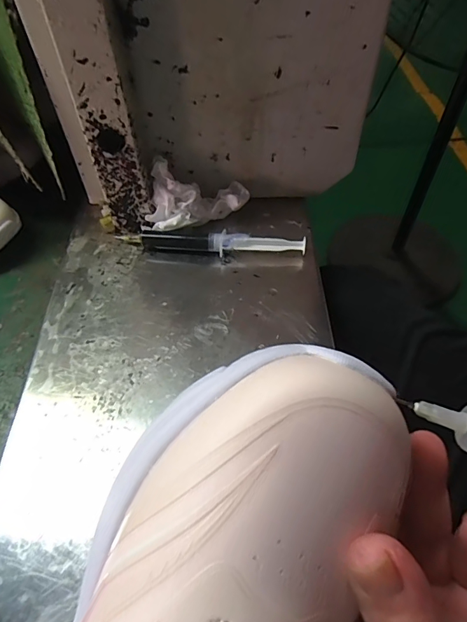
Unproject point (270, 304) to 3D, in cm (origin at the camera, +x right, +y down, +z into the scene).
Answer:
(3.1, -0.5, 35.2)

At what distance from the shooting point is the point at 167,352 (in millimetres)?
325

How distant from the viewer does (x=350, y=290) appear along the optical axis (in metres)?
1.307

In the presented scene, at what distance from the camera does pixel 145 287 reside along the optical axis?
36.6 cm

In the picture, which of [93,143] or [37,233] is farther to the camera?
[37,233]

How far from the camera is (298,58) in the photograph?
1.072ft

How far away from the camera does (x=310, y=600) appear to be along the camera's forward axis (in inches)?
4.40

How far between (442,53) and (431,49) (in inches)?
1.01

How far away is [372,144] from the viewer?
171.0cm

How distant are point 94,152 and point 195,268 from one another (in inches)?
5.05

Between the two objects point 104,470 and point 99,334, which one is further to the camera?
point 99,334

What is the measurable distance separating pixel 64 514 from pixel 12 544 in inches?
1.25

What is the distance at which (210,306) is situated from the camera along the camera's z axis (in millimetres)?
351

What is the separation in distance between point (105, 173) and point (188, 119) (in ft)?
0.285

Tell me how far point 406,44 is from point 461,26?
9.0 centimetres

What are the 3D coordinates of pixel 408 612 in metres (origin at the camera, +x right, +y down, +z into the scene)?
(0.049, 0.083, 0.115)

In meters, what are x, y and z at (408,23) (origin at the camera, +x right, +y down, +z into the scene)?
(0.318, -0.522, 0.755)

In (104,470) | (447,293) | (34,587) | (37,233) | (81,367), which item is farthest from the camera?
(447,293)

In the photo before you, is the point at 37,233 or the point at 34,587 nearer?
the point at 34,587

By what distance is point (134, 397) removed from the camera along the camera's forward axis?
303 millimetres

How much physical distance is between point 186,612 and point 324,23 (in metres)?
0.362

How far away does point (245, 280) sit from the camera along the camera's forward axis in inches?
14.51

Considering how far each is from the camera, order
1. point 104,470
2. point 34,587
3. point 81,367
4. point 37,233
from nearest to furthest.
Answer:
point 34,587 < point 104,470 < point 81,367 < point 37,233
